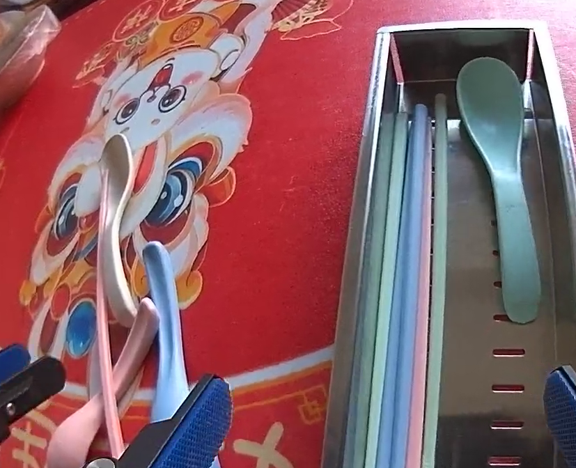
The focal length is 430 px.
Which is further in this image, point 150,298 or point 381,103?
point 150,298

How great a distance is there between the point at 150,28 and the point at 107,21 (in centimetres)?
14.1

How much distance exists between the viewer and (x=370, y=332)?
6.73 inches

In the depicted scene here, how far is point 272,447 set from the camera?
184mm

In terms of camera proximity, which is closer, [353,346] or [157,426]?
[157,426]

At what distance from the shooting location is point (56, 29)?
502 millimetres

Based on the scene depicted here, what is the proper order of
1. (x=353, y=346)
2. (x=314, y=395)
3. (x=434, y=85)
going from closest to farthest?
(x=353, y=346)
(x=314, y=395)
(x=434, y=85)

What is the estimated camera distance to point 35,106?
477mm

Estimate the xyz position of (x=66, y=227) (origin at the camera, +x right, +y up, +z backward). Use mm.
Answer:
(-183, 8, -320)

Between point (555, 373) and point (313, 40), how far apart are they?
28.9 cm

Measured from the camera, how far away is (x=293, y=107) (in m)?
0.28

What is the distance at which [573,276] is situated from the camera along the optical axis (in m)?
0.13

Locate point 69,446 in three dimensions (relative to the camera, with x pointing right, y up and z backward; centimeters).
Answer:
(-13.7, -11.8, -21.0)

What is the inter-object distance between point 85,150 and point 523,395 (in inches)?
15.07

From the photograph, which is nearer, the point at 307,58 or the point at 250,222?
the point at 250,222

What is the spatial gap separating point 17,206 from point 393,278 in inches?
15.06

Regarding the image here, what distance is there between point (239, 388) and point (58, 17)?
86.8 centimetres

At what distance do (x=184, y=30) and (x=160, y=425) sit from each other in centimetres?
39.8

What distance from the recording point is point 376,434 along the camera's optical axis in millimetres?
161

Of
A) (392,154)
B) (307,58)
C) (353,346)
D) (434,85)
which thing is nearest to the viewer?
(353,346)

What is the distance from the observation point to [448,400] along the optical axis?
0.16m

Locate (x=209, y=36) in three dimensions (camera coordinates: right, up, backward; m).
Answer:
(-0.080, 0.182, -0.368)

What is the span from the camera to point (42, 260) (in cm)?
31.7
